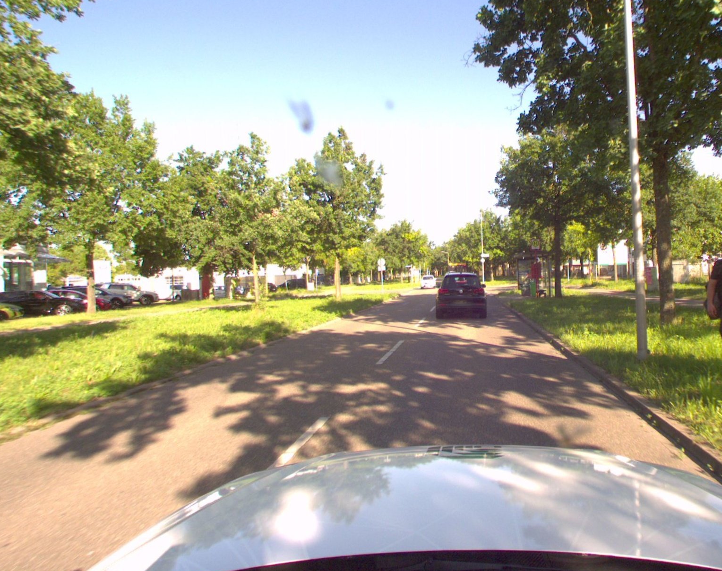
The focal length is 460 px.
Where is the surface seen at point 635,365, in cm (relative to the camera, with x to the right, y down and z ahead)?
(386, 112, 583)

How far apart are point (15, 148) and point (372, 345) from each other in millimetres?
7506

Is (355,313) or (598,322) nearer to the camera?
(598,322)

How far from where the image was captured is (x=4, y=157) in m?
9.80

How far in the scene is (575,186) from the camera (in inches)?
735

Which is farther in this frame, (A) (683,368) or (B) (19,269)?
(B) (19,269)

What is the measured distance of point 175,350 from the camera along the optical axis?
1093 cm

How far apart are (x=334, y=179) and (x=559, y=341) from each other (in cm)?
2073

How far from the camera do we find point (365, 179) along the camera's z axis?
30938mm

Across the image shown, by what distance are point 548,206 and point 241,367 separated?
17.0 meters

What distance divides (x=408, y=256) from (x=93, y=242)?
45187mm

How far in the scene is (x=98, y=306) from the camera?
32776mm

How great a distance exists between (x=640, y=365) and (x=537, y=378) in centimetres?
145

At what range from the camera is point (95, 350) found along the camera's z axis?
1189 centimetres

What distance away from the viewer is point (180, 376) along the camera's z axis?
9.09 metres

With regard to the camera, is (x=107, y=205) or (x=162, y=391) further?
(x=107, y=205)

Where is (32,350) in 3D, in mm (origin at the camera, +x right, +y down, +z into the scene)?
(-7209, 1444, 12328)

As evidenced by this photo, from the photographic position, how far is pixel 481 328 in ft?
41.6

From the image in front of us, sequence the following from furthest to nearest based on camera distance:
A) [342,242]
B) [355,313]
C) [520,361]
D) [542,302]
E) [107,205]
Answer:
[342,242] > [107,205] > [355,313] > [542,302] > [520,361]

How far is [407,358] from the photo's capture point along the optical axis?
847 centimetres

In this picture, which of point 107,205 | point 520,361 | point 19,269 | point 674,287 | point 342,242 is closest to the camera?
point 520,361

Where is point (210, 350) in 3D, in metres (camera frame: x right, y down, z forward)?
(-3.06, 1.37, 10.77)

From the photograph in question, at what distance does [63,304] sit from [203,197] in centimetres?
1058
